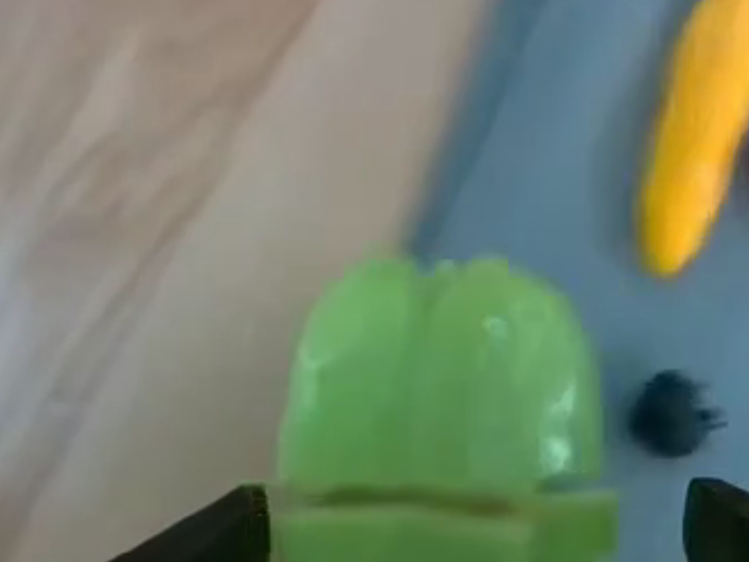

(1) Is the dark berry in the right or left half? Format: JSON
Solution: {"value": "right"}
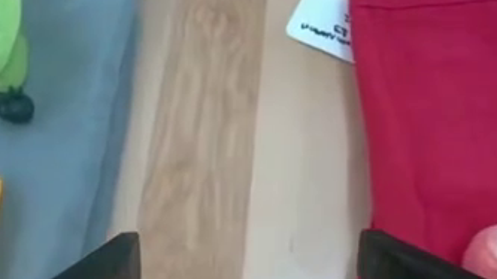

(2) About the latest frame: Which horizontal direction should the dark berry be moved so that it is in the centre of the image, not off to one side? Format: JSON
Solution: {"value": "right"}
